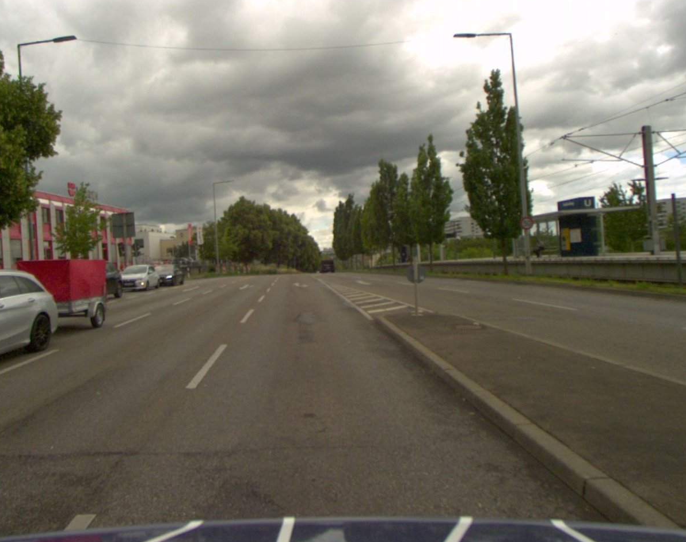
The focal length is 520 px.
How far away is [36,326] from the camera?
8.65 metres

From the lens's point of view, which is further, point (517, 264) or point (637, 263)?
point (517, 264)

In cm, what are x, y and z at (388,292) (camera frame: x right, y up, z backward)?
(167, -84, -2134)

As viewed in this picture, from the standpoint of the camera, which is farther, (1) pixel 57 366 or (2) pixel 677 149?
(2) pixel 677 149

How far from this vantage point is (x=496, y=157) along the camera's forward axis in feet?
87.3

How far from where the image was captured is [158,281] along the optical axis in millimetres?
30055

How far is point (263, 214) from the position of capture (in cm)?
7470

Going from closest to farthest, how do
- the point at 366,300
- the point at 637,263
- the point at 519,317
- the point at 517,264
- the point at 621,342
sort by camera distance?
the point at 621,342
the point at 519,317
the point at 366,300
the point at 637,263
the point at 517,264

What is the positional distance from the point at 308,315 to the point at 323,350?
17.1ft

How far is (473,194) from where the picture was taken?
2720cm

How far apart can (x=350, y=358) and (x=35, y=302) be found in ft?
18.1

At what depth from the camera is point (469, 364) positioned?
7.15m

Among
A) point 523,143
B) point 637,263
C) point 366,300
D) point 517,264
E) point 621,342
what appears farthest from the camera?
point 517,264

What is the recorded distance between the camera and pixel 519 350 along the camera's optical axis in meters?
8.13

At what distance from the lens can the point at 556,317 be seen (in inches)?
491

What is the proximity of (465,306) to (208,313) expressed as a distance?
739cm

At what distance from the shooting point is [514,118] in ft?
88.5

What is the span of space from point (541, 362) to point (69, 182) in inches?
1958

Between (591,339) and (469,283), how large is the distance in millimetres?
15654

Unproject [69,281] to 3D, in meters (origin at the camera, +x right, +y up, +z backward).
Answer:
(-5.83, -0.23, -10.53)

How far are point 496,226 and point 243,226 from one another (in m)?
52.0

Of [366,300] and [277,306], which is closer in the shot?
[277,306]

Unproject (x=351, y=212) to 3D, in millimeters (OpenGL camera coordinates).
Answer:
(764, 8515, -75725)
